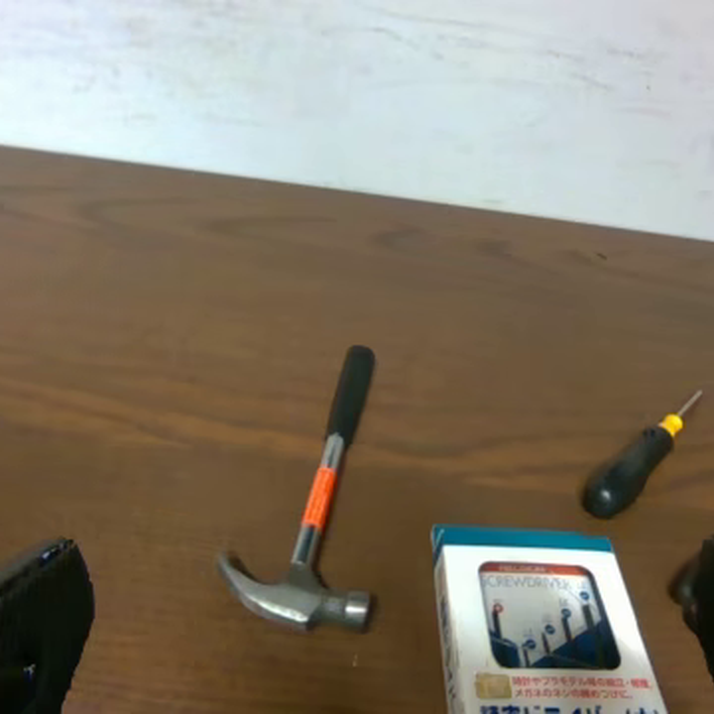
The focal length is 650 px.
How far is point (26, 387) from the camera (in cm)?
34.4
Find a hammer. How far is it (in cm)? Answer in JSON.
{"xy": [298, 603], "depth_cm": 25.3}
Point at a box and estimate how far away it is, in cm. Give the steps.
Location: (546, 655)
Edge pixels: (439, 619), (635, 619)
Apparent size = 635 − 439 = 196 px
Actual size ≈ 7.8 cm
Depth = focal length × actual size ÷ apparent size = 650 × 7.8 ÷ 196 = 25.9 cm
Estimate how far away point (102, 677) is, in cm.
23.1
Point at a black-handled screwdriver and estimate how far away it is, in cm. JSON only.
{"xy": [615, 484], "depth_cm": 31.7}
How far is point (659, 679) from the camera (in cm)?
25.6
